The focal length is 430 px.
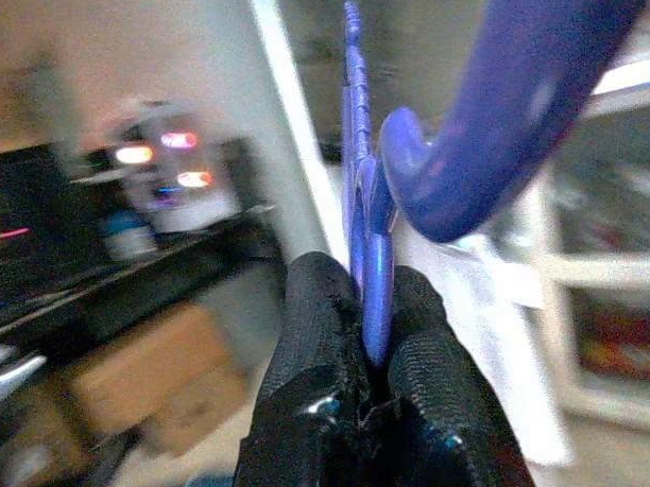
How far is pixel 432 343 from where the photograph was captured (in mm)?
65

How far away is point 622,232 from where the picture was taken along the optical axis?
925 mm

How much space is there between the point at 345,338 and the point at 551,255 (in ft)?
3.46

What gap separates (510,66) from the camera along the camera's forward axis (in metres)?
0.06

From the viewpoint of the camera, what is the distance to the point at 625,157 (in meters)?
0.86

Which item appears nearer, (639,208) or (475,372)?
(475,372)

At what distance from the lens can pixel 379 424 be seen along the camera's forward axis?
0.203 ft

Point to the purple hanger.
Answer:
(365, 215)

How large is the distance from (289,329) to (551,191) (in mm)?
1011

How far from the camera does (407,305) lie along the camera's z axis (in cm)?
7.4

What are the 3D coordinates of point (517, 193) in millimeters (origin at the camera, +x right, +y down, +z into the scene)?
(28, -7, 62)

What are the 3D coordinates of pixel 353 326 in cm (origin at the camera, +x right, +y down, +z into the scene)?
(0.4, 1.3, 6.9)

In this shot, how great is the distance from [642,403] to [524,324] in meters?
0.94

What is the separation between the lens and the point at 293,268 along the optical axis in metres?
0.09

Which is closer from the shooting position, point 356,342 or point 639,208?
point 356,342

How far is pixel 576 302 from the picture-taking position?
1.03 meters

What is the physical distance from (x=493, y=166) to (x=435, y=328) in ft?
0.09

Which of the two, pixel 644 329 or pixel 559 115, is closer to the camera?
pixel 559 115
